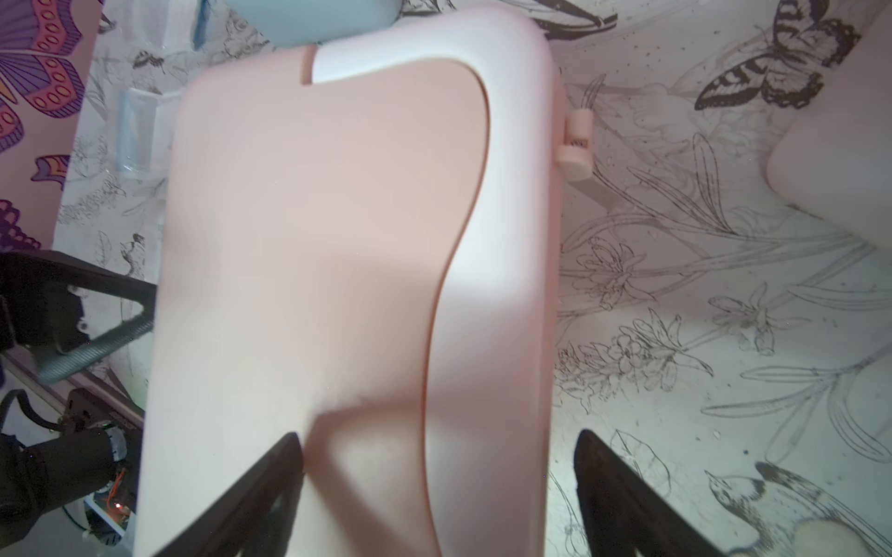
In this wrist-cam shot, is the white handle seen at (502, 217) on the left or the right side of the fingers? Right
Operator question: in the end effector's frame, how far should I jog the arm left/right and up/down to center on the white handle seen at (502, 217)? Right 0.017 m, up 0.063 m
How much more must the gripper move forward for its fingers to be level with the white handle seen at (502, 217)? 0.019 m
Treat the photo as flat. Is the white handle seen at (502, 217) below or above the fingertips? Above
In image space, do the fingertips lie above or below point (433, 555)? Above
